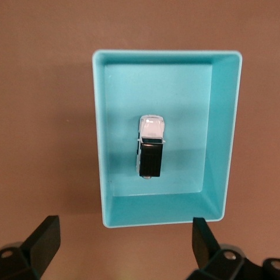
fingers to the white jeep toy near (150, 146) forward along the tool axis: 27cm
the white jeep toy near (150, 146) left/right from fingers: Right: 3cm
